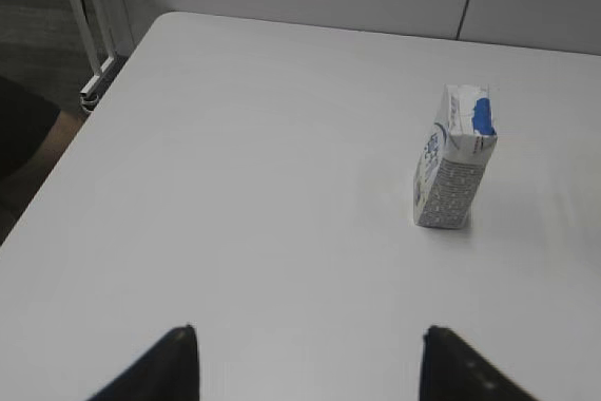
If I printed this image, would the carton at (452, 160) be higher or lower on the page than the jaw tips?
Higher
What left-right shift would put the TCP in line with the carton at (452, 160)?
Right by 11.0 centimetres
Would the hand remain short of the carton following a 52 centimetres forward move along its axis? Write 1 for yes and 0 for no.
0
